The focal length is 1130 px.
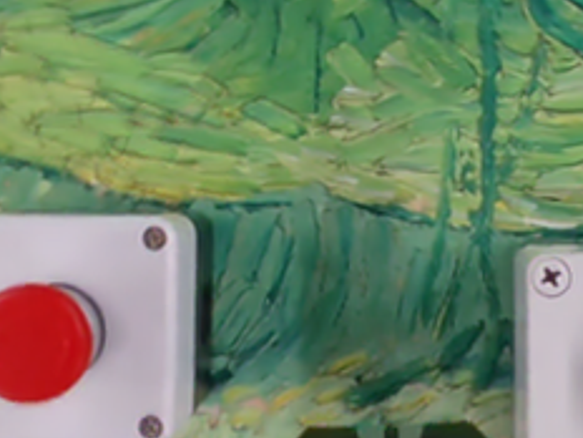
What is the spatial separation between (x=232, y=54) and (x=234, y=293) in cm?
8.8

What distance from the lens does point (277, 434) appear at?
0.422 meters

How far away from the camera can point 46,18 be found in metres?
0.427

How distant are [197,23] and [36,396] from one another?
15.5 cm

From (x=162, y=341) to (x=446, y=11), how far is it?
0.158 meters

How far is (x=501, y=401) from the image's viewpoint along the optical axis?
0.412 metres

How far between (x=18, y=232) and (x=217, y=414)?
0.355 ft

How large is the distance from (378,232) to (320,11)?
0.277 ft

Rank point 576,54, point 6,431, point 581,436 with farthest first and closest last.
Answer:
point 576,54 > point 6,431 > point 581,436

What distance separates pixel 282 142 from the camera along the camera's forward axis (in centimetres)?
41.9

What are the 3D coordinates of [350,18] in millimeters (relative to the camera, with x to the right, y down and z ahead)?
(22, -74, 415)

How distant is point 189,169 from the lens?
42.3 centimetres

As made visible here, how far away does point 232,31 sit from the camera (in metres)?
0.420

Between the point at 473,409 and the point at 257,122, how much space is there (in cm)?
13.1

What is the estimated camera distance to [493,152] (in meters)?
0.410

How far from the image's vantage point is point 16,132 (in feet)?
1.408

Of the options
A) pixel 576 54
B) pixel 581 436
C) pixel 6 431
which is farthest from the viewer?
pixel 576 54

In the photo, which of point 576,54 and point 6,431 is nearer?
point 6,431

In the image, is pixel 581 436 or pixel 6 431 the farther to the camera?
pixel 6 431

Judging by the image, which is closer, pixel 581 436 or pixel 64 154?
pixel 581 436

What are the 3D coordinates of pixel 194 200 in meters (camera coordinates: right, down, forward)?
(-0.035, -0.007, 0.423)

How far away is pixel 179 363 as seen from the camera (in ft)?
1.199

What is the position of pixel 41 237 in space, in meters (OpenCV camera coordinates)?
(-0.077, 0.006, 0.360)
